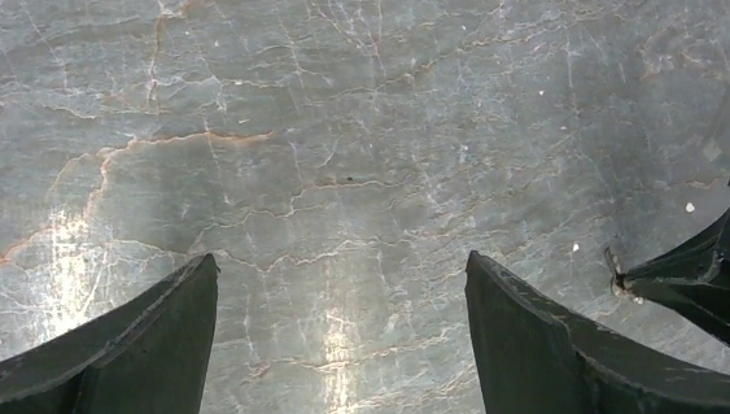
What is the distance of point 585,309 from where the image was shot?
34.8 centimetres

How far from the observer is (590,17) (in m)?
0.358

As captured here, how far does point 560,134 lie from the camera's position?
346 mm

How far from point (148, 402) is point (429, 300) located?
0.229 meters

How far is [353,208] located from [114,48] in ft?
0.462

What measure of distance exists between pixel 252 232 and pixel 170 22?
0.111 metres

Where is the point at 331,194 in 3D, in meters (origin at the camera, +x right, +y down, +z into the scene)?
(-0.018, -0.007, 0.296)

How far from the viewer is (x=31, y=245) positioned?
0.247m

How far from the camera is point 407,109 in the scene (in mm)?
312

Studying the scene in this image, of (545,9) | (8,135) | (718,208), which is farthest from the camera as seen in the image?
(718,208)

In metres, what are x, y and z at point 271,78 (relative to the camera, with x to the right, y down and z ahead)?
(-0.048, -0.066, 0.287)

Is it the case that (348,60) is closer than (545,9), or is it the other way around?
(348,60)

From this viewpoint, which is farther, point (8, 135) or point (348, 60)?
point (348, 60)

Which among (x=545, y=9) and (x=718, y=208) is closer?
(x=545, y=9)

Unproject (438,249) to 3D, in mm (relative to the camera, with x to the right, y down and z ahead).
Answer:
(41, 24, 316)

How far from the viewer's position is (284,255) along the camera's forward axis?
286 millimetres

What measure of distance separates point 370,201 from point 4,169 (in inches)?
6.85

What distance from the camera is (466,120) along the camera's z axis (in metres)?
0.324

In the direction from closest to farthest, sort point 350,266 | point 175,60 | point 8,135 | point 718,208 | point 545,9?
point 8,135 → point 175,60 → point 350,266 → point 545,9 → point 718,208

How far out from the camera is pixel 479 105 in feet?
1.074

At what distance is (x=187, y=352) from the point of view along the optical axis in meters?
0.118

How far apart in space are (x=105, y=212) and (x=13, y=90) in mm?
68

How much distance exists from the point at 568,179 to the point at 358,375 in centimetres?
17.3
